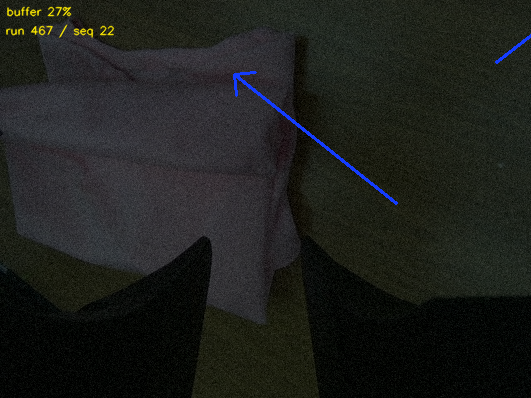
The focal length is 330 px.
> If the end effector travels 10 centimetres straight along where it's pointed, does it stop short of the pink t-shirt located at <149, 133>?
No
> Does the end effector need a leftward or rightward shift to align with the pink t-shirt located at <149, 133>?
left
